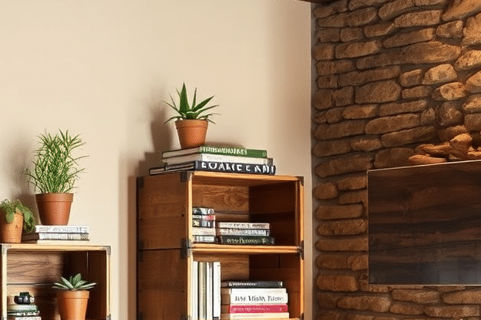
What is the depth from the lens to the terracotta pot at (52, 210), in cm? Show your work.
Edges: (35, 199), (73, 199)
True size across the line of sight ~ 13.2 cm
Size in pixels = 73 - 35 = 38 px
Focal length ~ 1190 px
Distance = focal length * true size / size in pixels = 1190 * 13.2 / 38 = 413.4 cm
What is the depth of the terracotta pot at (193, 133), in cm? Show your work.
Edges: (174, 123), (208, 123)
True size across the line of sight ~ 12.6 cm
Size in pixels = 208 - 174 = 34 px
Distance = focal length * true size / size in pixels = 1190 * 12.6 / 34 = 441.0 cm
